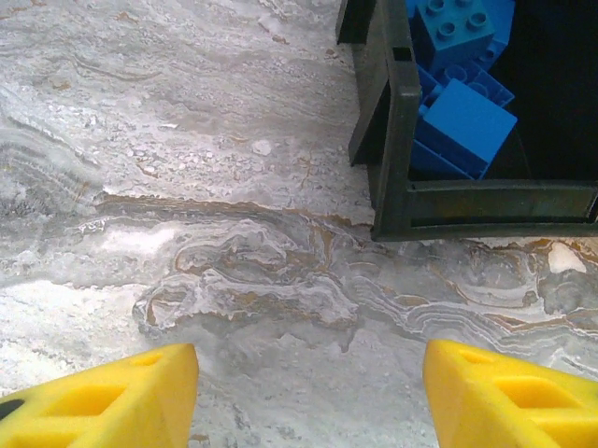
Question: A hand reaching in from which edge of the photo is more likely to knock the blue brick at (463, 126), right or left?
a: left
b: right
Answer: b

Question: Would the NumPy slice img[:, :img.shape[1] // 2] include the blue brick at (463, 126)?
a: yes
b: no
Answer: b

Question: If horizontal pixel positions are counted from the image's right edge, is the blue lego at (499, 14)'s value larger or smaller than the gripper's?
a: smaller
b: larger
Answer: a

